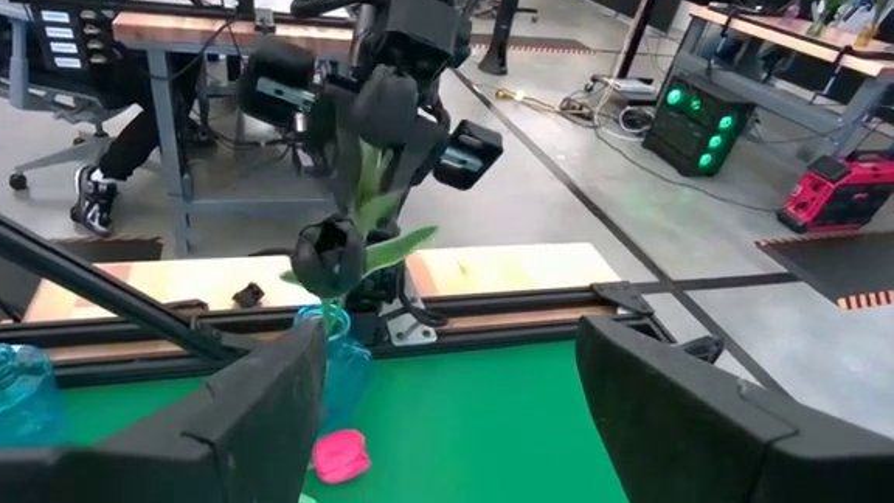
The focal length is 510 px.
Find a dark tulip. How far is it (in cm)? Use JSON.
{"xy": [329, 250], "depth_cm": 35.0}
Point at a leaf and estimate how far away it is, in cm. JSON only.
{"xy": [388, 252], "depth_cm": 43.1}
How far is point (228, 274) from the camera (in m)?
0.63
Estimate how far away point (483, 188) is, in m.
2.68
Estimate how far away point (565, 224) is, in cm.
247.6
